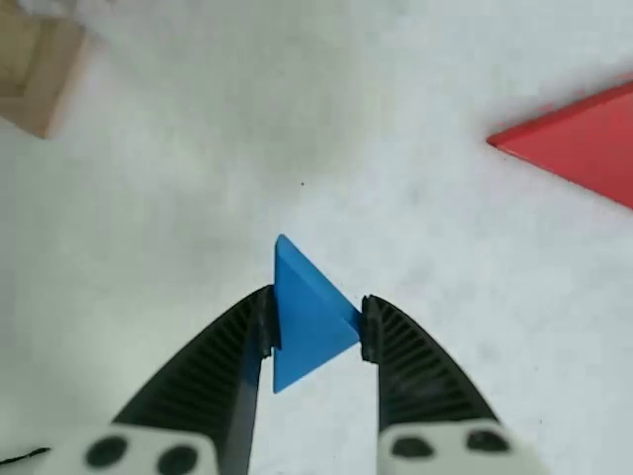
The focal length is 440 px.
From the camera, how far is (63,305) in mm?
188

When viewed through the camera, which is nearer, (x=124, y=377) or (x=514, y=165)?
(x=514, y=165)

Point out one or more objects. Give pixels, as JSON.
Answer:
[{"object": "light-blue triangle", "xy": [302, 332]}]

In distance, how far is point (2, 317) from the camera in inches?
7.64

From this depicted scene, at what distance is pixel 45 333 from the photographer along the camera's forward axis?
0.649 ft

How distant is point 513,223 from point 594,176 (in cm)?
2.8

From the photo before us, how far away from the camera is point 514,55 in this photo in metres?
0.129

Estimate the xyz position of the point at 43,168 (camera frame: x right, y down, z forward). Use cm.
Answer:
(-9.9, -2.4, 15.6)

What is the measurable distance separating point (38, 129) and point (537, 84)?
15.9 centimetres

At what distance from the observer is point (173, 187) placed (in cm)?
15.6

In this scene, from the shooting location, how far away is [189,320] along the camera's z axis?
18.7cm

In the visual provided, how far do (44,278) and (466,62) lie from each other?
177mm

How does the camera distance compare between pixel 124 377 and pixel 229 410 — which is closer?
pixel 229 410

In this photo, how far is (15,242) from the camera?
0.569 feet

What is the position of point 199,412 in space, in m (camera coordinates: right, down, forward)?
(-0.024, 0.033, 0.084)

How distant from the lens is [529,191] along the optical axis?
149 millimetres

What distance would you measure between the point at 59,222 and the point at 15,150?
0.095 feet

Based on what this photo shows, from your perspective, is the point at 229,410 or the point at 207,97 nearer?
the point at 229,410
